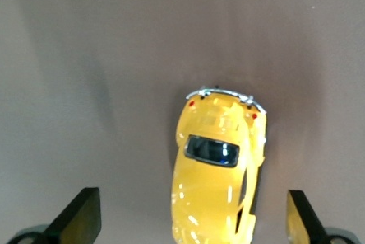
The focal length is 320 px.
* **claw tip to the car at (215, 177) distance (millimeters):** 22
